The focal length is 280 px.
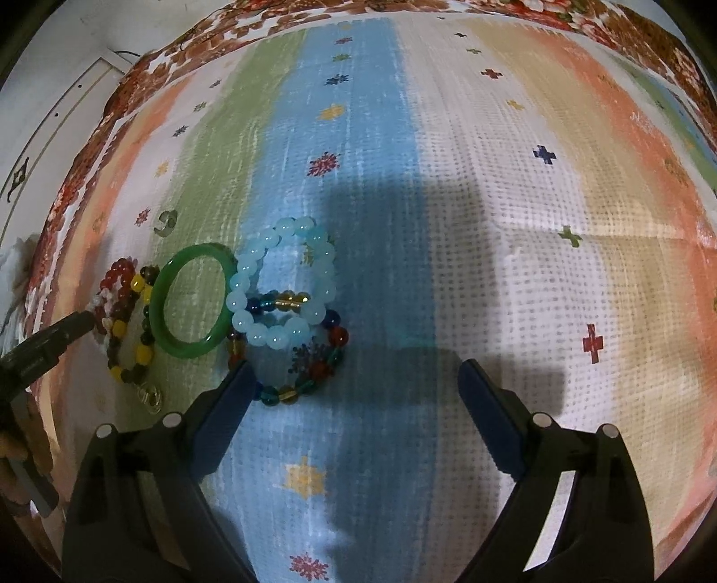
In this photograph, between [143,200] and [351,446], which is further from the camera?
[143,200]

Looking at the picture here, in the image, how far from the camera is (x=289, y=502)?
0.102m

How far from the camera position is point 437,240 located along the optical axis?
13.1 cm

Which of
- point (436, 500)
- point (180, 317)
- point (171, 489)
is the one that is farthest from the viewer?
point (180, 317)

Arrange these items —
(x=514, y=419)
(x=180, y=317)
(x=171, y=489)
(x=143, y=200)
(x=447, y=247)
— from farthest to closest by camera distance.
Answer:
(x=143, y=200) > (x=180, y=317) > (x=447, y=247) > (x=514, y=419) > (x=171, y=489)

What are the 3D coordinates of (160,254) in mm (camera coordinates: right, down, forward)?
(-157, -29, 175)

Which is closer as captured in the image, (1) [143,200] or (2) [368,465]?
(2) [368,465]

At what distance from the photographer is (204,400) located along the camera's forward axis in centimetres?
7.4

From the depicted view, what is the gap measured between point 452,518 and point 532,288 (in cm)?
11.4

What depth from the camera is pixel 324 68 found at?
0.213 m

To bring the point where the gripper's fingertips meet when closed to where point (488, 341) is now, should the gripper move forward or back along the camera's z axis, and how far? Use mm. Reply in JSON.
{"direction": "back", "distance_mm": 19}

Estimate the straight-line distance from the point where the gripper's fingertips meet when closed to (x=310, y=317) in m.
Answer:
0.034

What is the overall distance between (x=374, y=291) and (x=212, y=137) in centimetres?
22.7

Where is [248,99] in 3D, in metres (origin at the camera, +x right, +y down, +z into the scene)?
(-0.117, -0.201, 0.222)

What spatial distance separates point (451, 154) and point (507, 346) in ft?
0.370

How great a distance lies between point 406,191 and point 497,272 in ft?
0.213

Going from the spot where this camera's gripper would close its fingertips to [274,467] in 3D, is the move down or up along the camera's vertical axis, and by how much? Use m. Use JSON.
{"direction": "down", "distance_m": 0.050}

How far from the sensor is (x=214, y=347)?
5.46 inches

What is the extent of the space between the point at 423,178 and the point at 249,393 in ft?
0.456

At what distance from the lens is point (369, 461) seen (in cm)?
10.4

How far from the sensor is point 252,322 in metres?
0.138

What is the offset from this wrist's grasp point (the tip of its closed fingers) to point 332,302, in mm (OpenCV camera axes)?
(-14, -31, 4)

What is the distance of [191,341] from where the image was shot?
0.143 m

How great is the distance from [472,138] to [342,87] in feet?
0.415

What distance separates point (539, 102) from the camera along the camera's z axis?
0.488 ft

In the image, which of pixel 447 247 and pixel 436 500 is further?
pixel 447 247

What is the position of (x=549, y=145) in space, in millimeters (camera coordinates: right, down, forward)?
(130, -99, 134)
